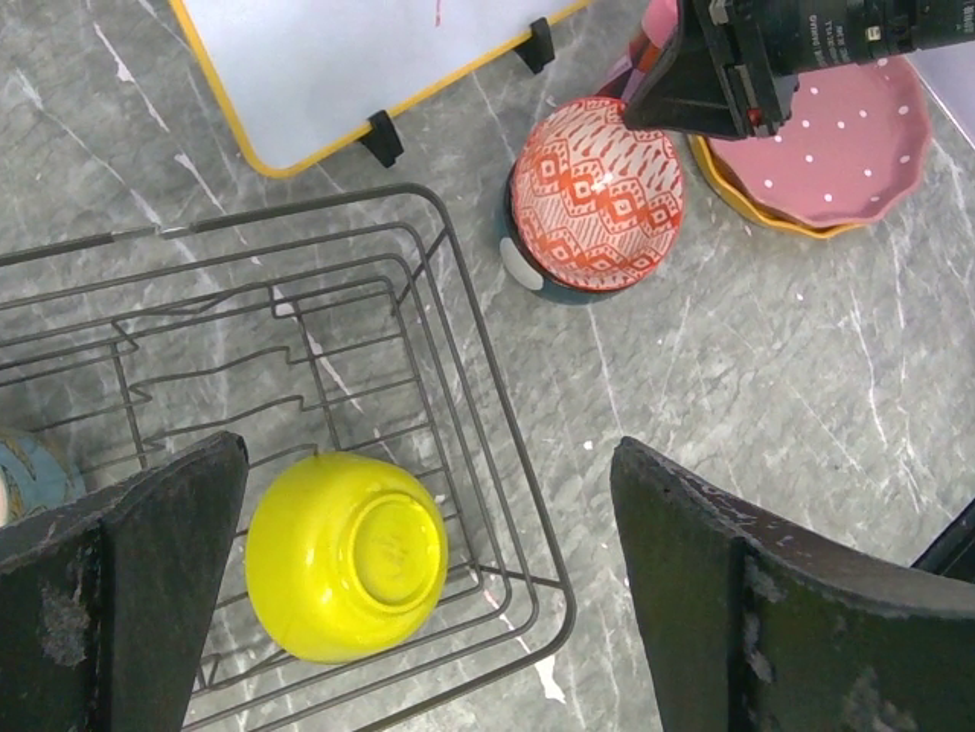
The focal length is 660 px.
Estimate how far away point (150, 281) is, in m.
0.420
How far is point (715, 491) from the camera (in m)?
0.108
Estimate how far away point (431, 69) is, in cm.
45.4
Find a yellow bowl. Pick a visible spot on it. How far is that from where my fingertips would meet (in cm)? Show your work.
Where the fingertips would meet: pixel (425, 447), depth ≈ 14.9 cm
Yellow bowl: pixel (348, 552), depth ≈ 30.9 cm
Forward = object depth − fingertip depth = 30.9 − 14.9 = 16.0 cm
Right of the fingertips ≈ -4.3 cm
Down from the fingertips ≈ 6.8 cm
Distance = √(forward² + right² + down²) = √(16.0² + (-4.3)² + 6.8²) = 17.9 cm
